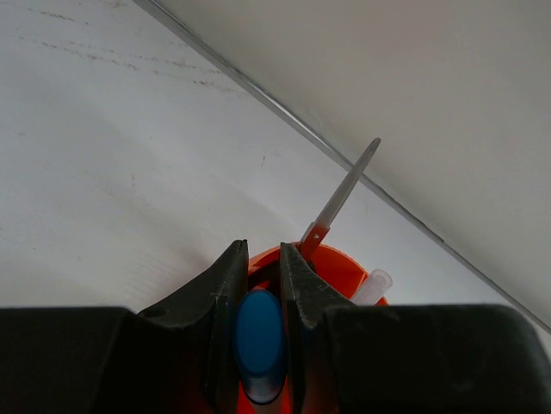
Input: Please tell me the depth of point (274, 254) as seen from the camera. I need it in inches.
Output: 7.9 in
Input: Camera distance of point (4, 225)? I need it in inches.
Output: 8.3 in
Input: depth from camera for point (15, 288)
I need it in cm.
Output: 20.3 cm
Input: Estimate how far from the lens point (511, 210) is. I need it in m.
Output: 0.418 m
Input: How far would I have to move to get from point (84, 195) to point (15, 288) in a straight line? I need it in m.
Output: 0.073 m
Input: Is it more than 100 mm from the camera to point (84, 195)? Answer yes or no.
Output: yes
